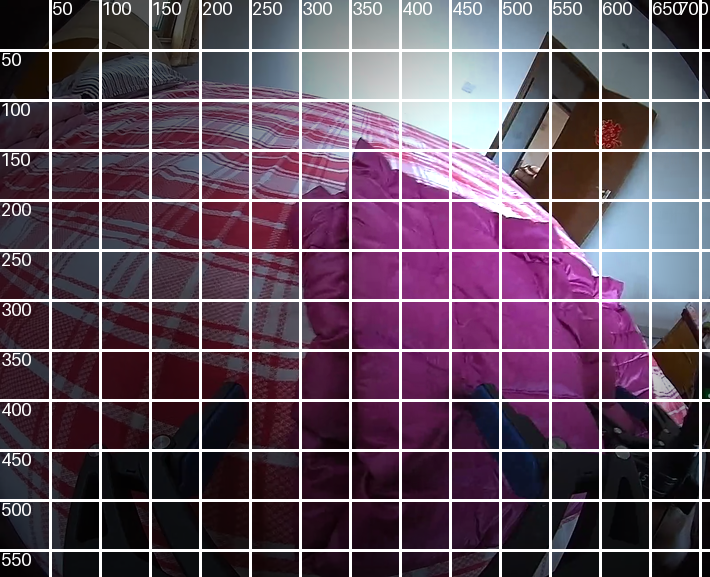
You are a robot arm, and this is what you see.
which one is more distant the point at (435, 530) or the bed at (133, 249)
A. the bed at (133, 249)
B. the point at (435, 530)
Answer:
A.
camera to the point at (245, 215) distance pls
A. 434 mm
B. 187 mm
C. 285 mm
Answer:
B.
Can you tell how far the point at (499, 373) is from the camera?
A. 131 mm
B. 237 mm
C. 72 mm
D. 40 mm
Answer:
A.
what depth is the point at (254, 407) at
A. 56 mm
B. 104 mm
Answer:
B.
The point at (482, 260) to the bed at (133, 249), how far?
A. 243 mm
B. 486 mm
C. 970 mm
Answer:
A.
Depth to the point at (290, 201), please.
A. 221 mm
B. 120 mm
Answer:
A.
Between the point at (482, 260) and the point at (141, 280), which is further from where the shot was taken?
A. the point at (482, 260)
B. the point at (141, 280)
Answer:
A.
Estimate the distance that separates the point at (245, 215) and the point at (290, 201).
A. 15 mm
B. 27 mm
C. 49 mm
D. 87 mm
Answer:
C.
